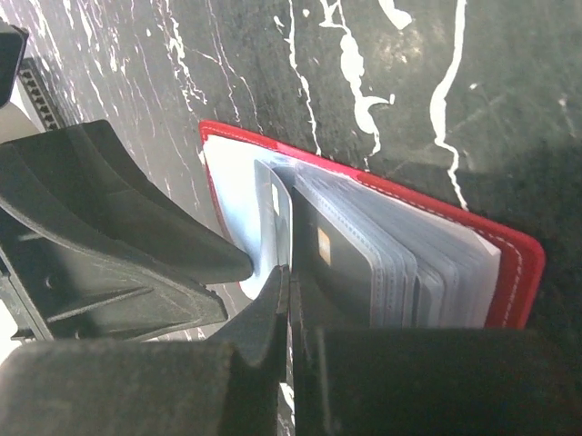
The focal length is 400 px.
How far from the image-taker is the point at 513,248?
93 millimetres

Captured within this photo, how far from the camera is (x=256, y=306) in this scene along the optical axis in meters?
0.099

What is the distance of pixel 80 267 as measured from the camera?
179mm

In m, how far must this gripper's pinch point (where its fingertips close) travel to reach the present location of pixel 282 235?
0.016

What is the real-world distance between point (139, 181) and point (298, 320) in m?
0.159

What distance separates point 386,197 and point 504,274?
0.039 meters

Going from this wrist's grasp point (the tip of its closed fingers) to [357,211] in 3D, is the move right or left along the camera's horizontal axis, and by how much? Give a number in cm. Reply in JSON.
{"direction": "right", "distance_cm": 2.5}

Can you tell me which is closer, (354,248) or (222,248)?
(354,248)

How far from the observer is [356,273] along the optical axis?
0.360 feet

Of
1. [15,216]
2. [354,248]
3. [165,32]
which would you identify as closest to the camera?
[354,248]

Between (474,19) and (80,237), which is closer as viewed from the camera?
(474,19)

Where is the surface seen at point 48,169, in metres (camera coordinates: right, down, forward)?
(-0.119, -0.024, 0.194)

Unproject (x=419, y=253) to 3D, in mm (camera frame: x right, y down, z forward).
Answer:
(33, 9, 99)

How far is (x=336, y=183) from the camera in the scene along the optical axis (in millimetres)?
133

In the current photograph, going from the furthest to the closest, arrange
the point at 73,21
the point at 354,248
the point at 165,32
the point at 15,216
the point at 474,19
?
the point at 73,21 > the point at 165,32 > the point at 15,216 > the point at 354,248 > the point at 474,19

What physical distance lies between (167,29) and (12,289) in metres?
0.143

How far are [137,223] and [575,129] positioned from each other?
0.639ft

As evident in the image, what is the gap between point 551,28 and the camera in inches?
2.92

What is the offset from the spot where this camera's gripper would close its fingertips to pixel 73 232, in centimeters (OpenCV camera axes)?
(-8.7, -1.3, 1.9)

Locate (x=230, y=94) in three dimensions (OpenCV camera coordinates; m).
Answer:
(-0.026, -0.054, 0.174)

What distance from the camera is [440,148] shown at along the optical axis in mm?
102

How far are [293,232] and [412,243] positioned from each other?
0.058 metres

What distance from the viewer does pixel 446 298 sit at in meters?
0.095

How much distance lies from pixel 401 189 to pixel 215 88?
0.350 feet

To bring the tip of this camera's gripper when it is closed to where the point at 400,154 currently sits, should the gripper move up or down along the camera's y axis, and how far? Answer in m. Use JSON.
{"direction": "up", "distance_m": 0.037}

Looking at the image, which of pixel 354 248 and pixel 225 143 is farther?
pixel 225 143

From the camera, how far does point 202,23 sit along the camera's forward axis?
0.561 feet
